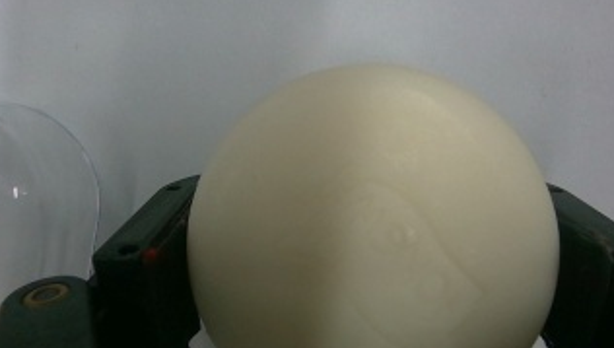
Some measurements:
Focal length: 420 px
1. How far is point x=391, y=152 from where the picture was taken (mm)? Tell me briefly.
In this image, the depth of point x=391, y=152 is roughly 62 millimeters.
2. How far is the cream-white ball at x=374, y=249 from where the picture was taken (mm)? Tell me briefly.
In this image, the depth of the cream-white ball at x=374, y=249 is roughly 61 millimeters.
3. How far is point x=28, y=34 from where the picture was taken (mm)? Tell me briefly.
In this image, the depth of point x=28, y=34 is roughly 104 millimeters.
